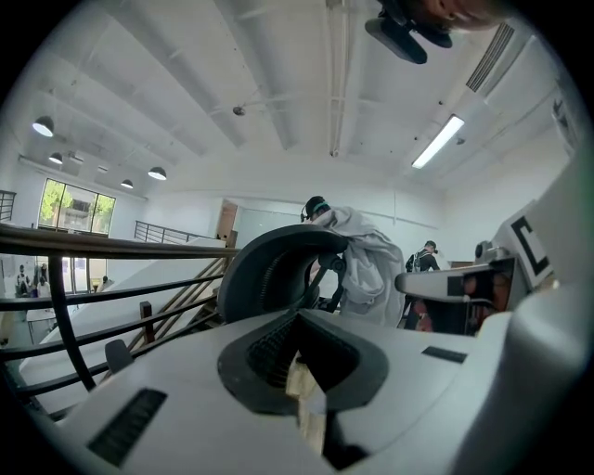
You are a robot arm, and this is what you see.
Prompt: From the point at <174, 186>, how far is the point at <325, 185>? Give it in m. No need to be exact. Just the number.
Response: 5.4

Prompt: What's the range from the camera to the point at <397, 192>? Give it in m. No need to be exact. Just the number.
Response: 2.7

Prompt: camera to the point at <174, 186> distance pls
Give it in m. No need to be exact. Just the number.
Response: 4.1

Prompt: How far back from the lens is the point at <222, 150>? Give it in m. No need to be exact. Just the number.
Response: 3.7

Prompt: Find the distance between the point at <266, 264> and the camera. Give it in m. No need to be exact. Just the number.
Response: 0.2

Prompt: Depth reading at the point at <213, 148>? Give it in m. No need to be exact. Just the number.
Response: 3.7

